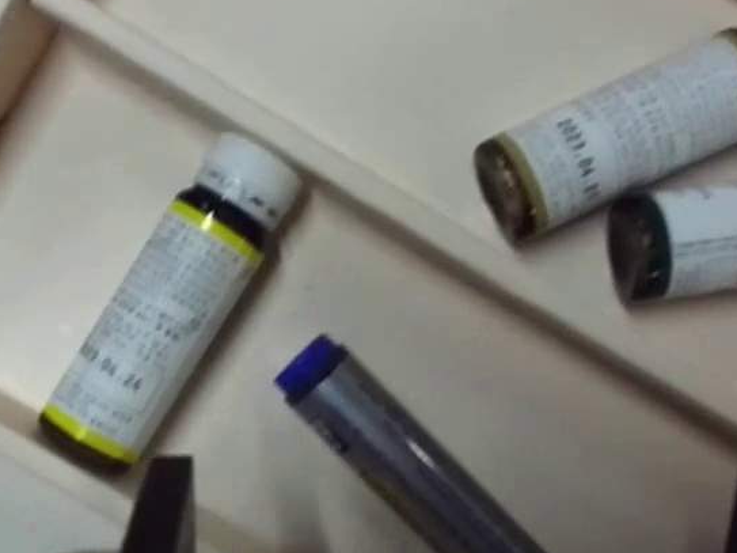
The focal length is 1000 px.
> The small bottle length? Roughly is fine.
8 centimeters
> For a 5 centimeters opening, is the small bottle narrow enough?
Yes
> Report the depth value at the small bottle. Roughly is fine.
21 centimeters
